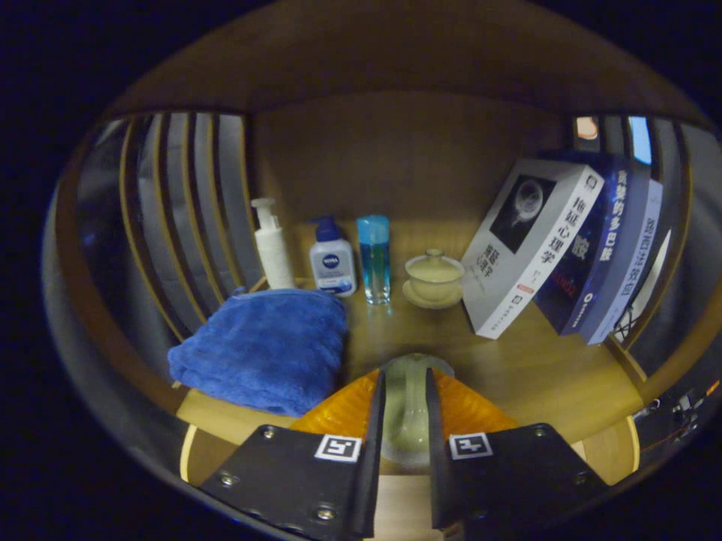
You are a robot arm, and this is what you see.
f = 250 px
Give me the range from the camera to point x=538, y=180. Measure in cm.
21.3 centimetres
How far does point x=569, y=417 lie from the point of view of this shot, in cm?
12.5 centimetres
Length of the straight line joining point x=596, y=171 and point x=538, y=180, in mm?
79 millimetres
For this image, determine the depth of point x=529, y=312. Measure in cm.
28.6 centimetres
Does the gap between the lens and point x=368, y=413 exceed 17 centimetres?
no
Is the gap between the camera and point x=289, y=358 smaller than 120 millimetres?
no
